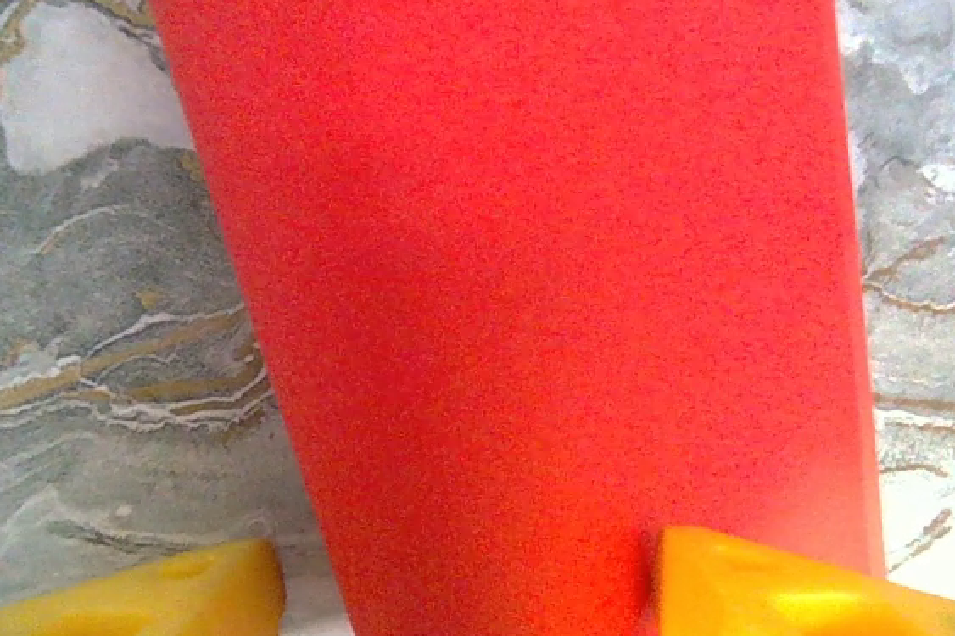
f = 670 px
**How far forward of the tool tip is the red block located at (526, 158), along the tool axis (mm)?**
16 millimeters

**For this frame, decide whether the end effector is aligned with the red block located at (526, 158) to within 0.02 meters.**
no

